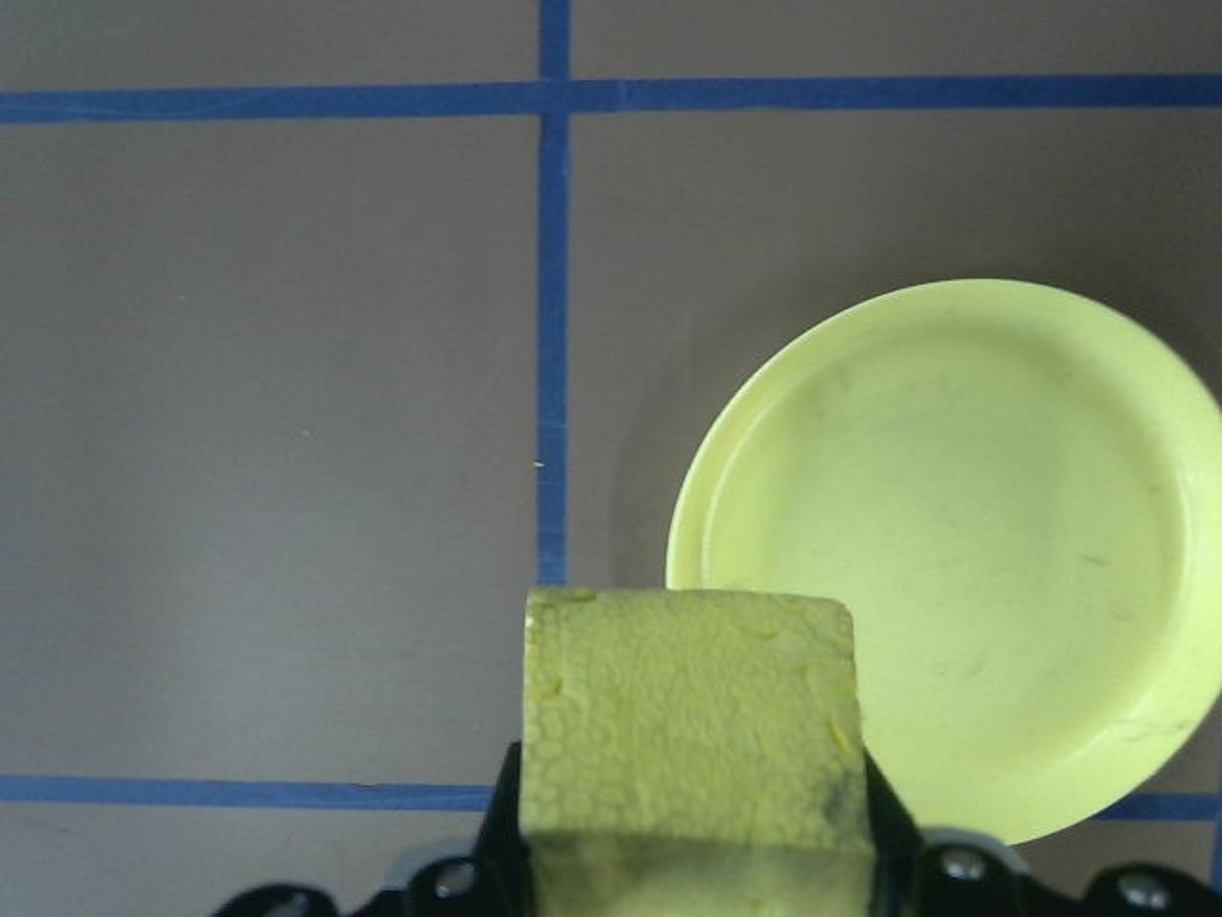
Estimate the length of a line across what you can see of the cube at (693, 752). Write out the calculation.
True size ≈ 5.2 cm
Edge pixels: (520, 752), (863, 752)
Size in the image = 863 − 520 = 343 px
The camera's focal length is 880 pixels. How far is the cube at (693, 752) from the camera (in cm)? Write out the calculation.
Distance = focal length × true size ÷ size in the image = 880 × 5.2 ÷ 343 = 13.3 cm
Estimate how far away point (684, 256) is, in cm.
28.8
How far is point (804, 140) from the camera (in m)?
0.282
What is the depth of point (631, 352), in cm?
29.3
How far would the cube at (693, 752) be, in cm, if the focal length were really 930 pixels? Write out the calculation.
Distance = focal length × true size ÷ size in the image = 930 × 5.2 ÷ 343 = 14.1 cm
